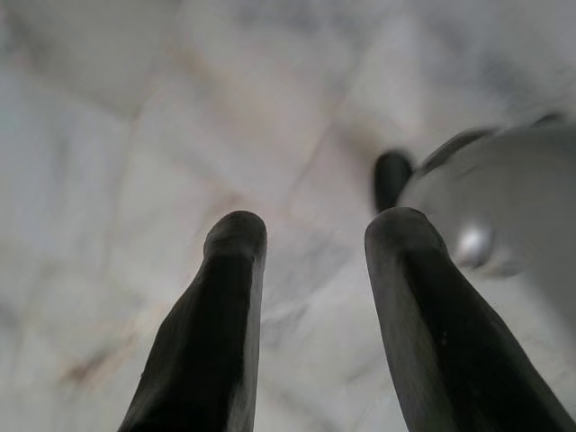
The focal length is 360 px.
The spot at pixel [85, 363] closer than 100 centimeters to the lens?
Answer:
Yes
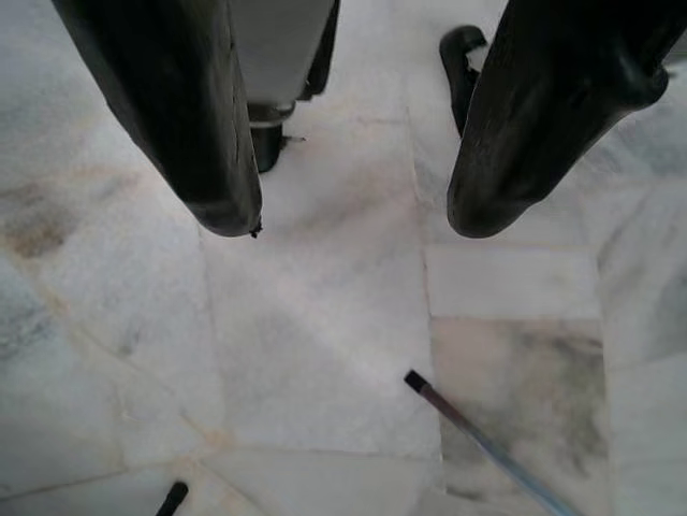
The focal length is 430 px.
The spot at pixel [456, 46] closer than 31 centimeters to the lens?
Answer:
No
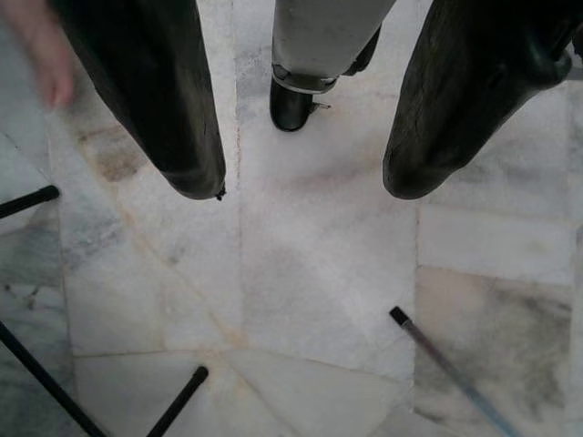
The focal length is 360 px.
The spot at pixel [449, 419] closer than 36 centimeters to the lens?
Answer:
No
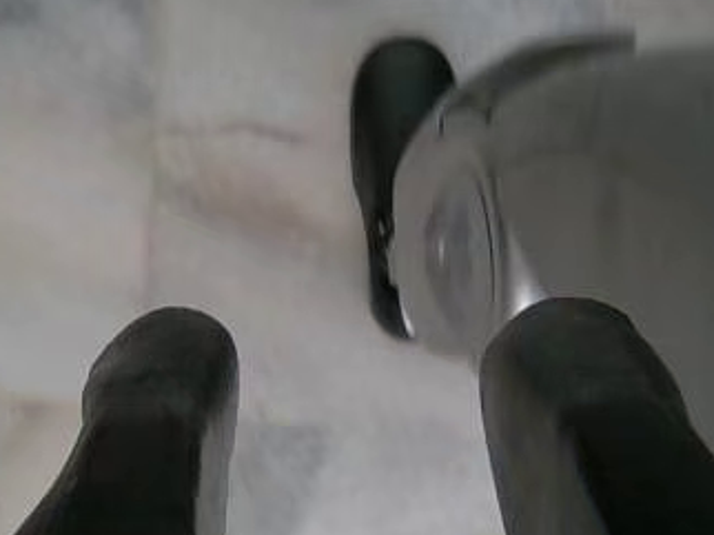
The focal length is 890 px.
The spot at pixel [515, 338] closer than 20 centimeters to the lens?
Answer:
Yes
